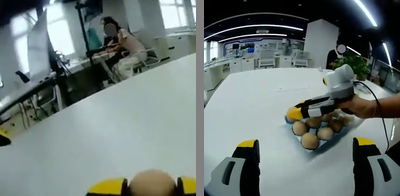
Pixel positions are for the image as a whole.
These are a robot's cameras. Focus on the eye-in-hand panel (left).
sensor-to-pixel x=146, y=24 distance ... 3.61 m
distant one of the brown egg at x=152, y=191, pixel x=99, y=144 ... pixel x=99, y=144
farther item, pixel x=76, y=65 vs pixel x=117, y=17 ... pixel x=117, y=17
